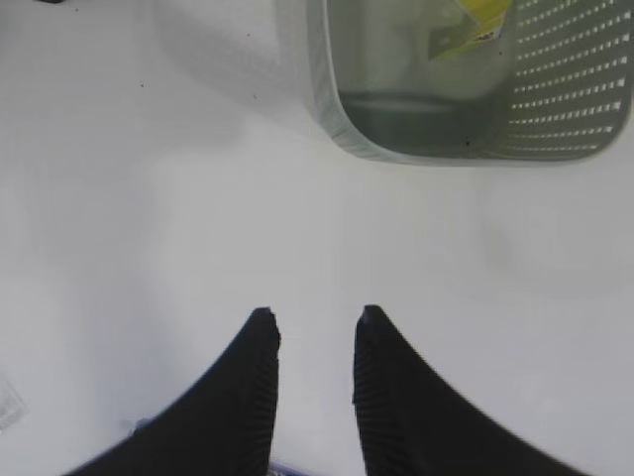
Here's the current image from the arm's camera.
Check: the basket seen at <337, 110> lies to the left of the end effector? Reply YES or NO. NO
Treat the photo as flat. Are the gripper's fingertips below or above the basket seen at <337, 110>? below
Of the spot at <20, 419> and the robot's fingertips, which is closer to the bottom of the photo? the spot at <20, 419>
